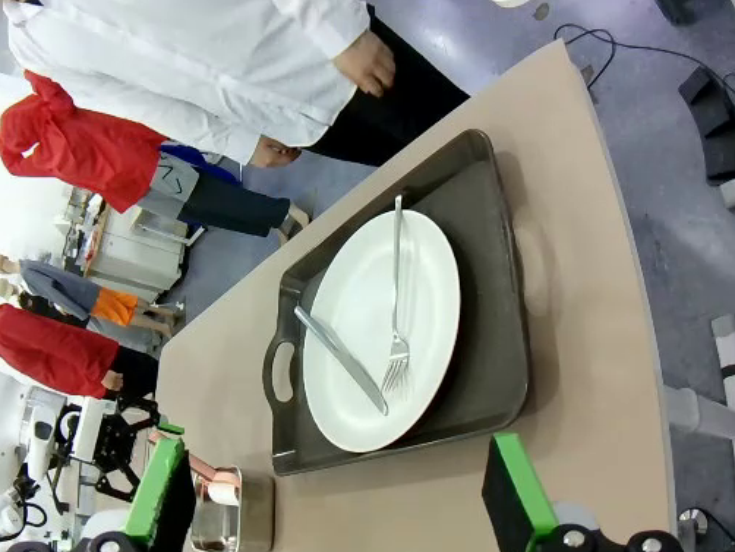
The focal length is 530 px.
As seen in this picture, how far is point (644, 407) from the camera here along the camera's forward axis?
1.034 feet

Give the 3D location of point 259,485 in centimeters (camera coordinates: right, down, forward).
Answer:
(-14.0, 27.3, 64.5)

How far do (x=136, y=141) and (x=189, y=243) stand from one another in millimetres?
2451

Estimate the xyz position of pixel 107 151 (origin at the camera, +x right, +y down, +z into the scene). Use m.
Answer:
(-1.208, -0.600, 2.235)

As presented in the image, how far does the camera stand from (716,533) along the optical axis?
2.623ft

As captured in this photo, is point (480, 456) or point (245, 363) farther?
point (245, 363)

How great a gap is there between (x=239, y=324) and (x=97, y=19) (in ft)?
1.821

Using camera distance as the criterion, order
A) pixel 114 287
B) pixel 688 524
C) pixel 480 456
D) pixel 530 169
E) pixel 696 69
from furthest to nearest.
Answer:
pixel 114 287
pixel 696 69
pixel 688 524
pixel 530 169
pixel 480 456

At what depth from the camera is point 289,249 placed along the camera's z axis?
0.820m

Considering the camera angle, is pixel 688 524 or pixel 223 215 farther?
pixel 223 215

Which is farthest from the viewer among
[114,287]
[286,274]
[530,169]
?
[114,287]

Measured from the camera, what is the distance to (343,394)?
0.570 meters

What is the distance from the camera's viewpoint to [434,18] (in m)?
2.244

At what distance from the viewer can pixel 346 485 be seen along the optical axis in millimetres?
545

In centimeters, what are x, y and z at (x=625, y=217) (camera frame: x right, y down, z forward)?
(20.0, -4.7, 37.6)

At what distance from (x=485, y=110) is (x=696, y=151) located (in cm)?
88.5

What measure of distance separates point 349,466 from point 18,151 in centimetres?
244.3

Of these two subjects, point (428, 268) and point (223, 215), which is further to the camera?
point (223, 215)

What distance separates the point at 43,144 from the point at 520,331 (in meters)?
2.552

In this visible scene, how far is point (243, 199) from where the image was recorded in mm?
2614

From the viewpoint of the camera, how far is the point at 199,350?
3.405ft

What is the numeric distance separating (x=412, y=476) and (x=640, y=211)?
1021 millimetres

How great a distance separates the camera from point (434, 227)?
508 mm
